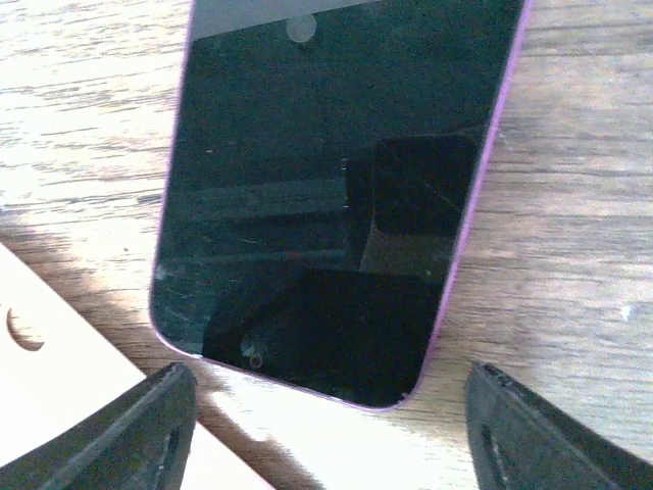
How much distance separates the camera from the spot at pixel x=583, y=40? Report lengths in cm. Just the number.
8.5
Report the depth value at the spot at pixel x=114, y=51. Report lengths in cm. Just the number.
10.3
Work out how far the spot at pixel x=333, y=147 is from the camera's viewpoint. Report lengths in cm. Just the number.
8.8
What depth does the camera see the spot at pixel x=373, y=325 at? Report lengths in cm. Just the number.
9.1
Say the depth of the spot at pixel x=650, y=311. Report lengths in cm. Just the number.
8.9
